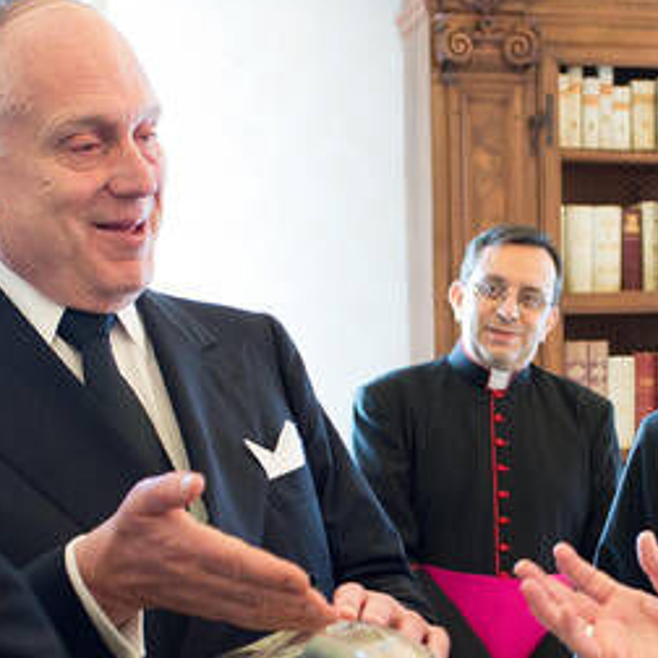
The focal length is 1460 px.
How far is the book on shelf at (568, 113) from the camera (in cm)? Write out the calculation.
Edges: (570, 67), (570, 148)
True size ≈ 31.7 cm
Apparent size = 148 - 67 = 81 px
Distance from the camera = focal length * true size / apparent size = 1460 * 31.7 / 81 = 571.4 cm
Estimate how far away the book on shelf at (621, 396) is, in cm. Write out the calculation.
Edges: (620, 355), (622, 447)
True size ≈ 37.4 cm
Apparent size = sqrt((622 - 620)^2 + (447 - 355)^2) = 92 px
Distance from the camera = focal length * true size / apparent size = 1460 * 37.4 / 92 = 593.5 cm
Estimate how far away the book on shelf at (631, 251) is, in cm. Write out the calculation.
Edges: (632, 204), (632, 290)
True size ≈ 34.9 cm
Apparent size = 290 - 204 = 86 px
Distance from the camera = focal length * true size / apparent size = 1460 * 34.9 / 86 = 592.5 cm
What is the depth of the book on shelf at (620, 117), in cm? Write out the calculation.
Edges: (621, 84), (621, 150)
True size ≈ 26.5 cm
Apparent size = 150 - 84 = 66 px
Distance from the camera = focal length * true size / apparent size = 1460 * 26.5 / 66 = 586.2 cm
